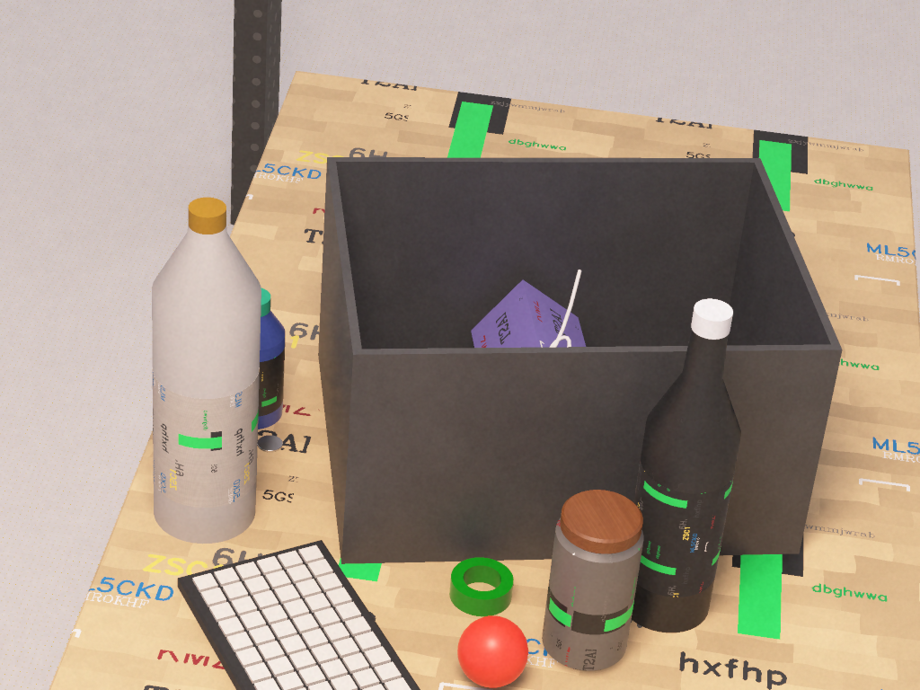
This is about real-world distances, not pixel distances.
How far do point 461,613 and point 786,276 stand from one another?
413 millimetres

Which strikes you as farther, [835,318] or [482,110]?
[482,110]

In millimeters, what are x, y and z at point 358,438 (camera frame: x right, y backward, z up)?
(-82, -1836, -76)

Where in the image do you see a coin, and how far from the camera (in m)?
(269, 443), 2.036 m

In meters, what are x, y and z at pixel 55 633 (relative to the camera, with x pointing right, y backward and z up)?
(-0.556, -3.102, -0.397)

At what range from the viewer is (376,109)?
2541 mm

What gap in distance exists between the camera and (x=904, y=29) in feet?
15.64

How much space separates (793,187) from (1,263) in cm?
176.6

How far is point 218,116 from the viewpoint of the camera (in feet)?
14.00

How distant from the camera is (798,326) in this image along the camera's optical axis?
6.359 ft

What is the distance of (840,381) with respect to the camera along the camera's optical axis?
2.18 metres

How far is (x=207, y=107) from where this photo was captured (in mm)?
4290

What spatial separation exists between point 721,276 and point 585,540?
0.48 meters

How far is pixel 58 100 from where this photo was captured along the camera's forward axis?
14.015 feet

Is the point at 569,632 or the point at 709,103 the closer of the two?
the point at 569,632

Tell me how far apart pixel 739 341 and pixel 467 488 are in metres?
0.38

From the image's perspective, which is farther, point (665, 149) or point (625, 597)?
point (665, 149)

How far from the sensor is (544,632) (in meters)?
1.83
